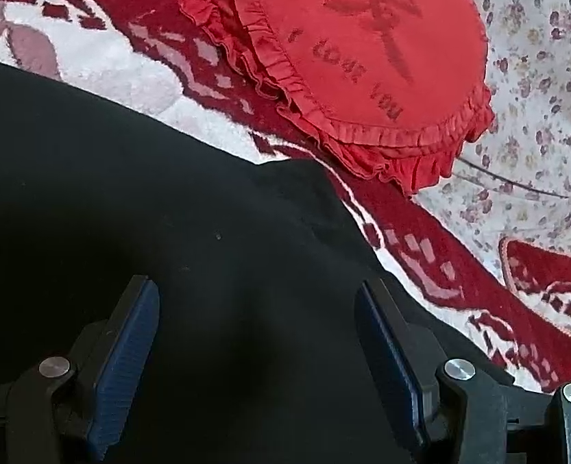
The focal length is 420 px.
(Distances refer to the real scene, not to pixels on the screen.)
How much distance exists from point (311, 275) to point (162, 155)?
9.8 cm

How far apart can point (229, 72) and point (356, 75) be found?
0.387 feet

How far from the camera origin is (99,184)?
16.6cm

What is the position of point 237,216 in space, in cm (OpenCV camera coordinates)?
(-2.4, -0.8, 21.1)

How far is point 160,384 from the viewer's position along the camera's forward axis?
153 mm

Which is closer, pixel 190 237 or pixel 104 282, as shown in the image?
pixel 104 282

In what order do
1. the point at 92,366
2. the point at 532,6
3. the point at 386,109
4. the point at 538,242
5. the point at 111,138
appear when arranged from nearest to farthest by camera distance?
1. the point at 92,366
2. the point at 111,138
3. the point at 386,109
4. the point at 532,6
5. the point at 538,242

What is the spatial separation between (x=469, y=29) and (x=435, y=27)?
0.248 feet

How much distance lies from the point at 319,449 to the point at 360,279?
103 millimetres

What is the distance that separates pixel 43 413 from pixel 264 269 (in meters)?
0.148

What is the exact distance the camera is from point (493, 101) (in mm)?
591

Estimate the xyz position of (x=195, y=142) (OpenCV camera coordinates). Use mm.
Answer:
(-47, -47, 213)

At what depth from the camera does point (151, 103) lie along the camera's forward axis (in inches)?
8.91

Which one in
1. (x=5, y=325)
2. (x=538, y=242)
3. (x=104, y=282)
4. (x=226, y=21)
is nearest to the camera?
(x=5, y=325)

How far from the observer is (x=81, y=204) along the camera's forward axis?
15.7cm

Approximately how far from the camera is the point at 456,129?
0.464m

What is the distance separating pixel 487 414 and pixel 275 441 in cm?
12.6

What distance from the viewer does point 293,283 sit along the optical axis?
0.213 m

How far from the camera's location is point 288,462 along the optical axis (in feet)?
0.557

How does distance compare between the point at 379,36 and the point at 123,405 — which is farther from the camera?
the point at 379,36

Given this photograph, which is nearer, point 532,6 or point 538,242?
point 532,6

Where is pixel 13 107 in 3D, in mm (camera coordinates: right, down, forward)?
(-113, -50, 144)

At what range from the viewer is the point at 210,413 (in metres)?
0.160
